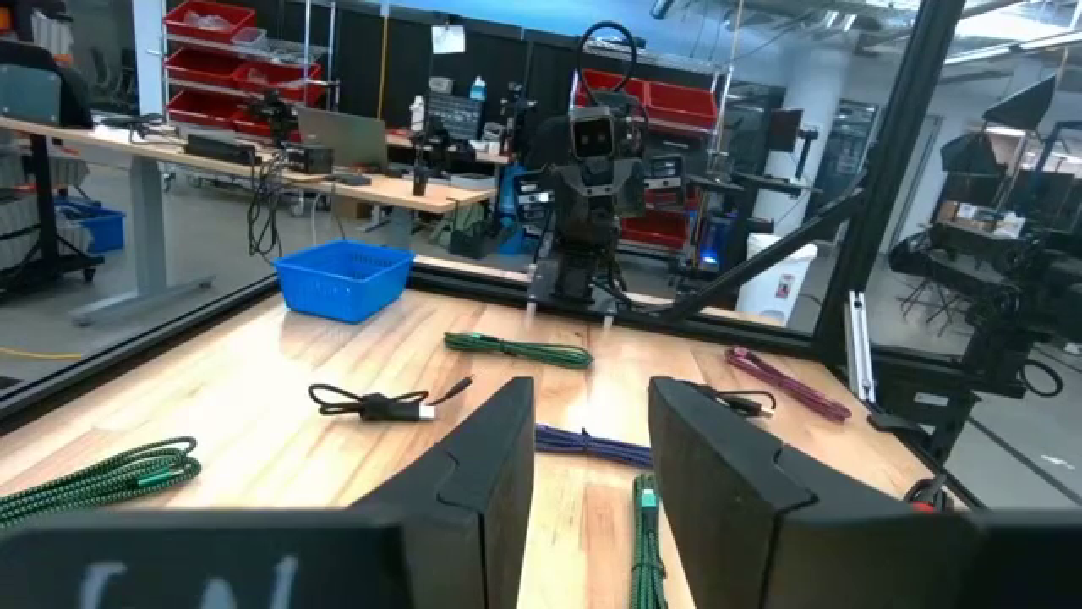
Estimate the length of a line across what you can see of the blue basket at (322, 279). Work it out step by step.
Real size: about 15.2 cm
Edge pixels: (275, 266), (401, 292)
Size in pixels = sqrt((401 - 275)^2 + (292 - 266)^2) = 129 px
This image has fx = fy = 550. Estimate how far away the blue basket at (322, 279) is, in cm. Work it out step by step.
Depth = focal length * real size / size in pixels = 550 * 15.2 / 129 = 64.8 cm
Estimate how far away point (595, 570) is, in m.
0.331
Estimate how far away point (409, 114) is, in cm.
458.0
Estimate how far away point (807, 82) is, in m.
4.434
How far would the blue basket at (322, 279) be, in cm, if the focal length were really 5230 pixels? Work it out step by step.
Depth = focal length * real size / size in pixels = 5230 * 15.2 / 129 = 616.2 cm
